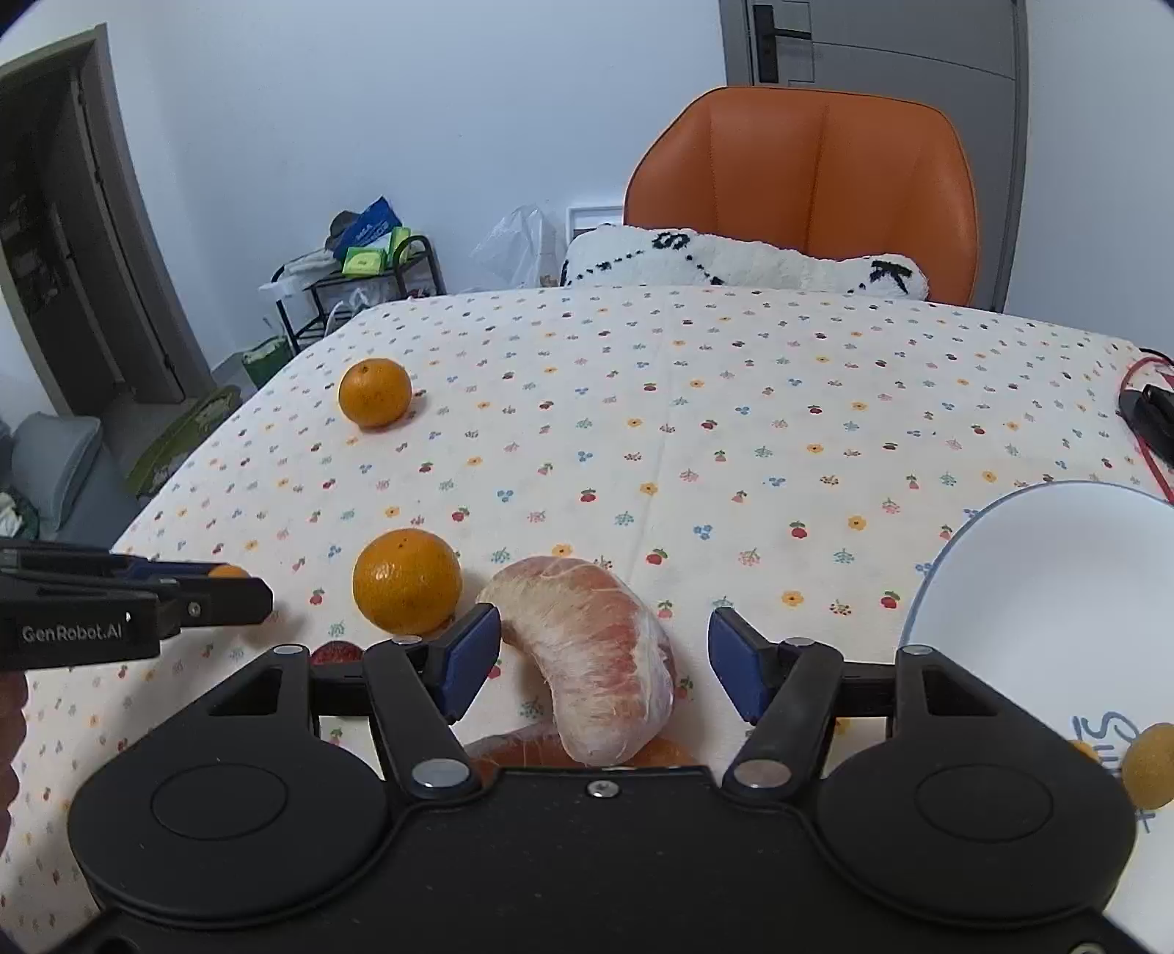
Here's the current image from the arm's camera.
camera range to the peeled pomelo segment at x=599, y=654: 14 centimeters.
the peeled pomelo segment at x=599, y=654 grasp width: 4 centimeters.
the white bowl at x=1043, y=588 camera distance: 14 centimeters.
